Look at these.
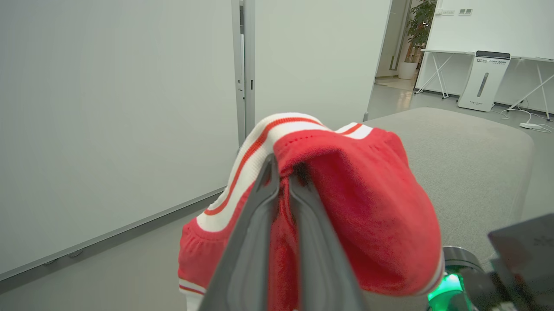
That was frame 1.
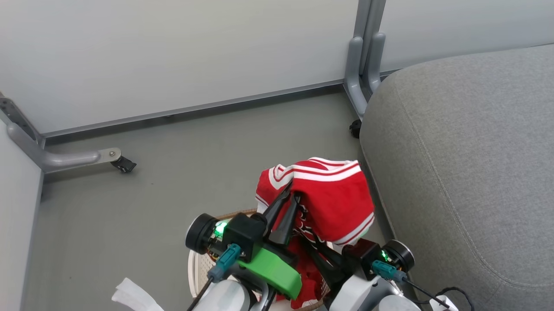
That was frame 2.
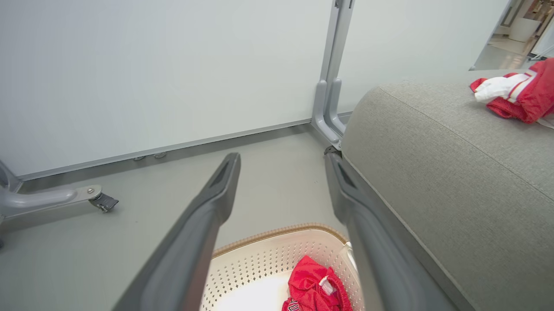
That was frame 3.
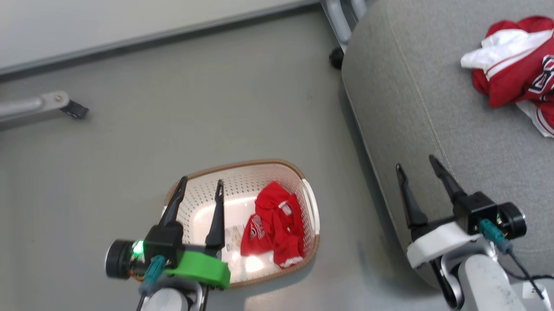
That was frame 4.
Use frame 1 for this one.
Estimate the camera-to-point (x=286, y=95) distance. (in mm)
~926 mm
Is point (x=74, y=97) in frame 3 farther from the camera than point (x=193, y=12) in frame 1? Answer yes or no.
no
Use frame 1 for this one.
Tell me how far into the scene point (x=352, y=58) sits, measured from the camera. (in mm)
~1137 mm
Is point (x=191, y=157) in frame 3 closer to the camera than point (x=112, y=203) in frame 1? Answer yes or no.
no
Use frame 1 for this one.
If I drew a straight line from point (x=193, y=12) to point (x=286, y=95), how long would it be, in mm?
~466 mm
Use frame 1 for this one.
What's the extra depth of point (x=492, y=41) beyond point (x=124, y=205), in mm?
~2143 mm
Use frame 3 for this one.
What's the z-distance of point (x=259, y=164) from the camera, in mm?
~737 mm
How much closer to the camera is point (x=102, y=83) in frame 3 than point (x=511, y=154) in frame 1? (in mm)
116 mm
